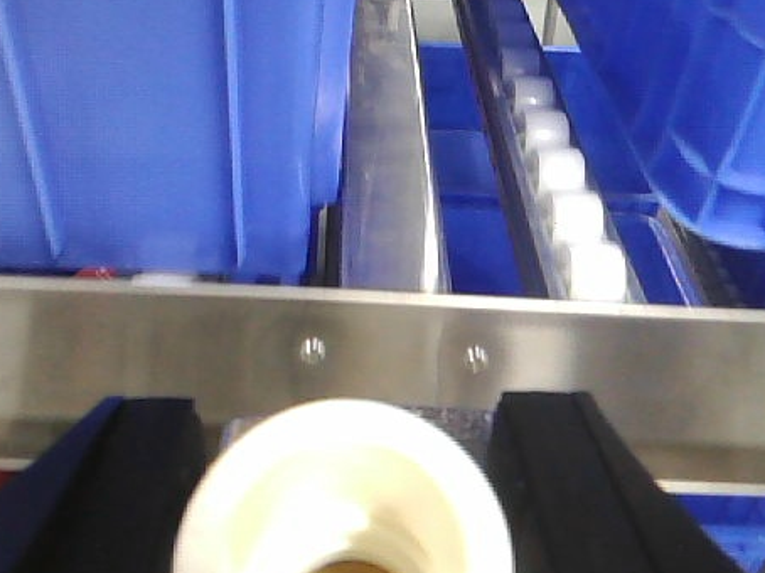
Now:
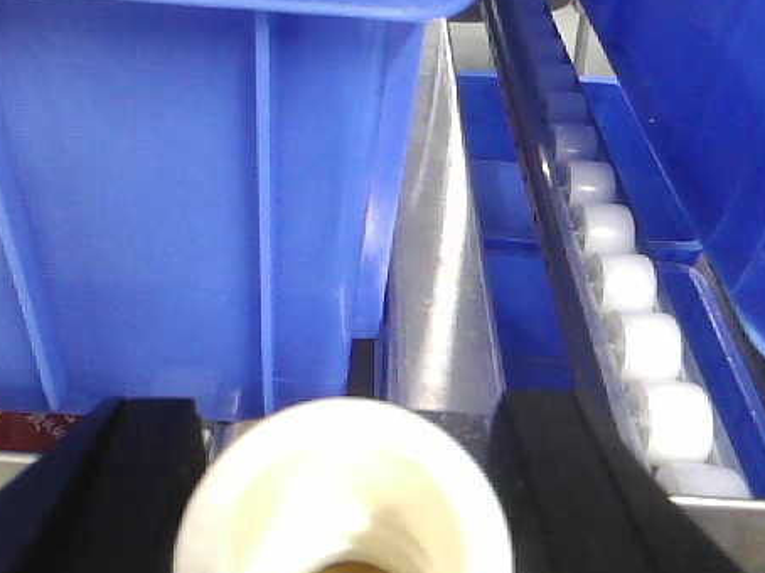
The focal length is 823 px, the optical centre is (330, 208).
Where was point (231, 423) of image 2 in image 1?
[212, 274]
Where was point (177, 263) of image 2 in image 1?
[162, 118]
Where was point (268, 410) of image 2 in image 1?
[242, 264]
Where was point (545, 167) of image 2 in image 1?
[494, 87]
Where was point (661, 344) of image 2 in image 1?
[589, 219]
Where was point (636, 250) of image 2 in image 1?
[573, 150]
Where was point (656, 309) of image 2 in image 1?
[588, 194]
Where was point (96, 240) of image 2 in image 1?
[93, 97]
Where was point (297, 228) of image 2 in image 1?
[260, 80]
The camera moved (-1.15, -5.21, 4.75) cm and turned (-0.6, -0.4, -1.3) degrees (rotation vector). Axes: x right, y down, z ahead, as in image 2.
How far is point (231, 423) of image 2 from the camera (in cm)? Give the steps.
Match in image 1: (212, 274)
Lens distortion: small
Corrected for the turn = (212, 274) rotated by (0.6, 0.4, 1.3) degrees = (217, 263)
Disparity in y = 263 − 423 = -160 px
Pixels from centre = 263 − 208 = 55 px
Depth = (focal length × move down − pixels from centre × move ahead) / disparity = (823 × (-5.21) − 55 × 4.75) / (-160) = (-4287.83 − 261.25) / (-160) = -4549.08 / (-160) = 28.4 cm
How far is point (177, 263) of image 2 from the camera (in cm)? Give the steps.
Match in image 1: (162, 118)
Lens distortion: small
Corrected for the turn = (162, 118) rotated by (0.6, 0.4, 1.3) degrees = (170, 106)
Disparity in y = 106 − 263 = -157 px
Pixels from centre = 106 − 208 = -102 px
Depth = (focal length × move down − pixels from centre × move ahead) / disparity = (823 × (-5.21) − (-102) × 4.75) / (-157) = (-4287.83 − (-484.5)) / (-157) = -3803.33 / (-157) = 24.2 cm
